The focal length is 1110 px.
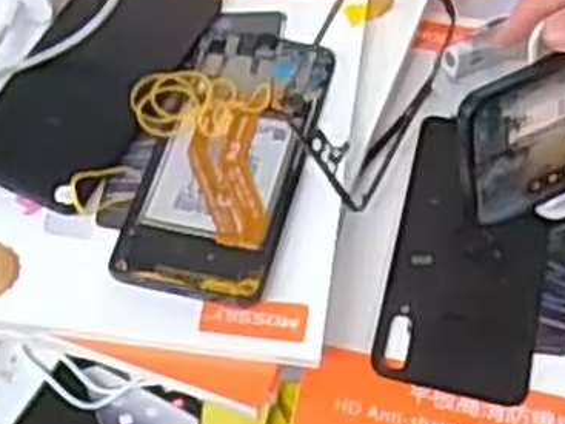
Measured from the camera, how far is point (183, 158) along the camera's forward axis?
0.54 m

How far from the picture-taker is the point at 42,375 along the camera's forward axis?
921 millimetres

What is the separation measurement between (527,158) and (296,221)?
10.9 centimetres

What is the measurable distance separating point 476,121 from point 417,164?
80 mm

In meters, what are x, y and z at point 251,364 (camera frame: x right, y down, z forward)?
(-0.014, 0.068, 0.494)

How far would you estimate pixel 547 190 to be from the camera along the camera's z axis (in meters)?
0.54

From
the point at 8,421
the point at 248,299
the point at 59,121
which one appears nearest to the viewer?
the point at 248,299

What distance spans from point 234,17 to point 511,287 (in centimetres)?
20.1

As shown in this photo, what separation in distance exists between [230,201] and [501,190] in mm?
125

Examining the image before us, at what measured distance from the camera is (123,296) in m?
0.50

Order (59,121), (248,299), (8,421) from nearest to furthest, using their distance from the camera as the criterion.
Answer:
1. (248,299)
2. (59,121)
3. (8,421)

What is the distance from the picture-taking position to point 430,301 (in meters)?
0.53

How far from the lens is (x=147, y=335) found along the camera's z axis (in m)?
0.50

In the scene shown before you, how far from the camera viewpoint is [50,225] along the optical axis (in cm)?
52.9

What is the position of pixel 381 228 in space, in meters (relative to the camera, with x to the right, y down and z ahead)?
(0.048, 0.009, 0.552)

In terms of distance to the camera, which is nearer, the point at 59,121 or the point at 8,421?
the point at 59,121

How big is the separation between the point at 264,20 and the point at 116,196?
0.13 m

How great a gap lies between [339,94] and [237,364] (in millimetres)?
151

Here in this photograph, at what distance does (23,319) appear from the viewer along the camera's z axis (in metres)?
0.51

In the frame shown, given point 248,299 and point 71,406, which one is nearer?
point 248,299

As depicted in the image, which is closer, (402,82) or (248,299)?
(248,299)

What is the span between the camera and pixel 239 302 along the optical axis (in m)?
0.50

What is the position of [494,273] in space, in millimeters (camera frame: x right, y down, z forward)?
(101, 30, 539)
